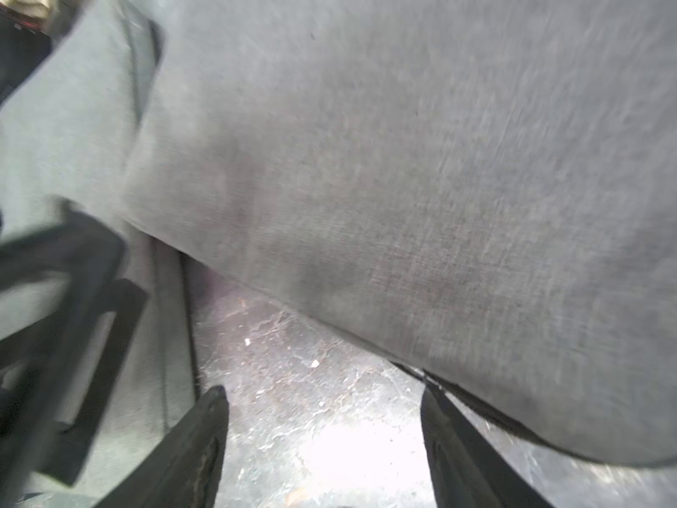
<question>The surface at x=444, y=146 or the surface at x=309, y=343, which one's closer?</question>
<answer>surface at x=444, y=146</answer>
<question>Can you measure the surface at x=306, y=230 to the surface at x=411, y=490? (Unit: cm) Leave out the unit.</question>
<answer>13.2</answer>
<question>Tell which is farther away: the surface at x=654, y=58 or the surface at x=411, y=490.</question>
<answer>surface at x=411, y=490</answer>
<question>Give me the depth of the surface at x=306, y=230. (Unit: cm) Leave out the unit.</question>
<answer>13.9</answer>
